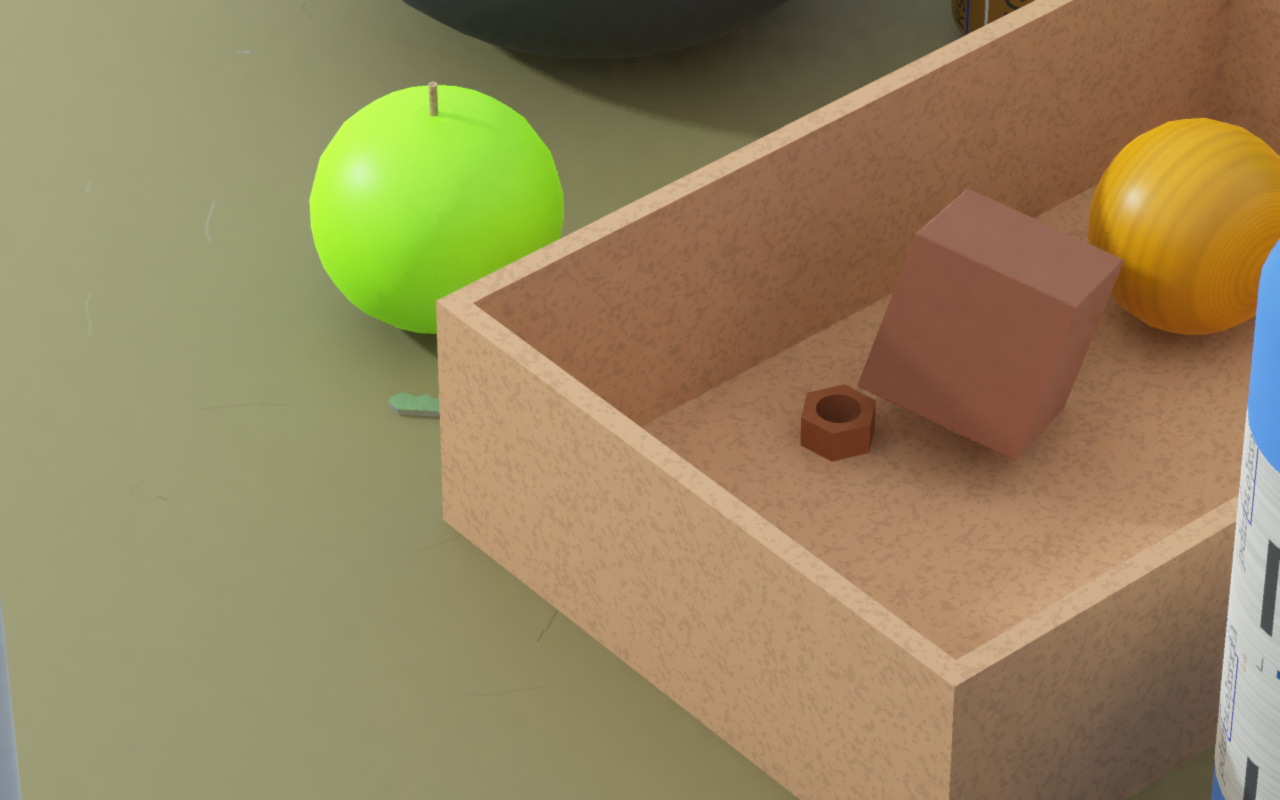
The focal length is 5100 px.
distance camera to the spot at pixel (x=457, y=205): 141 cm
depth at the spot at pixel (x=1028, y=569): 137 cm
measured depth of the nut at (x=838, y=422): 142 cm
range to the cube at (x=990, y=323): 137 cm
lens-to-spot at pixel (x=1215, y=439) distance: 141 cm
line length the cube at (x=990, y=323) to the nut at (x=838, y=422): 7 cm
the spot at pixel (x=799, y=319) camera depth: 144 cm
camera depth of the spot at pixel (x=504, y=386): 133 cm
